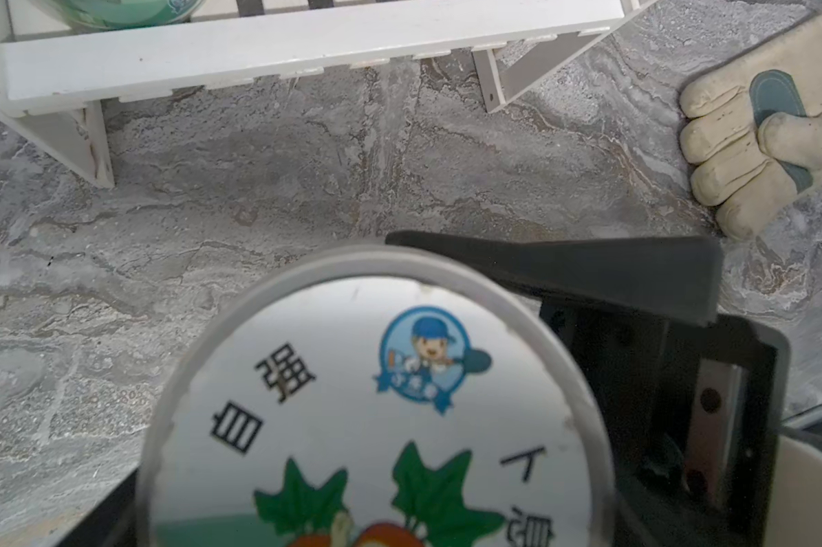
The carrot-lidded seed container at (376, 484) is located 2 centimeters from the end effector's fingertips.
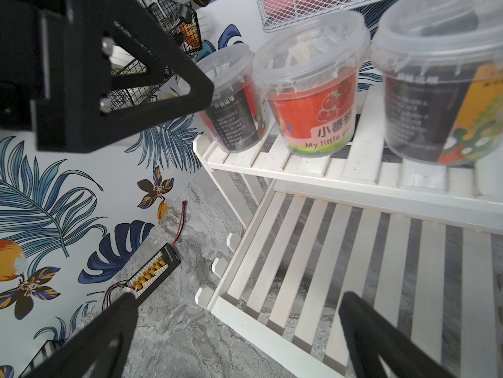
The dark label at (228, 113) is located 13 centimeters from the end effector's fingertips.
